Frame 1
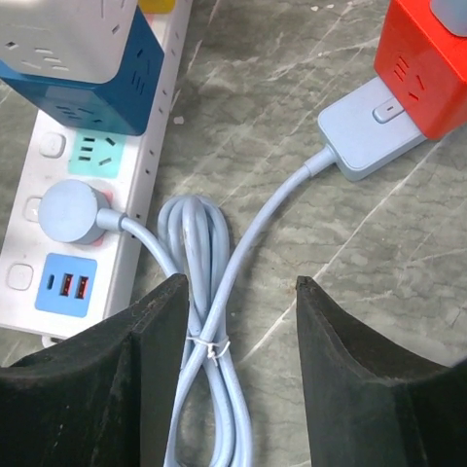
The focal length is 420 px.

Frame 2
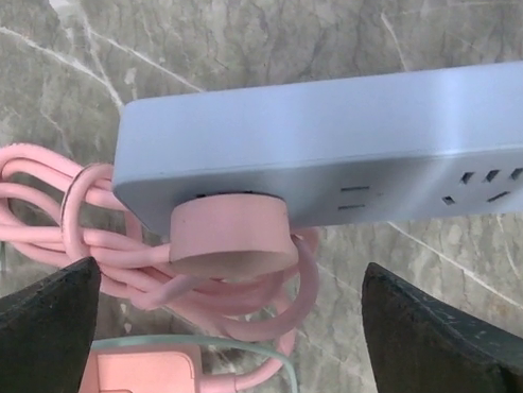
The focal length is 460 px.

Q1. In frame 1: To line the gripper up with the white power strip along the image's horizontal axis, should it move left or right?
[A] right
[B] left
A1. [B] left

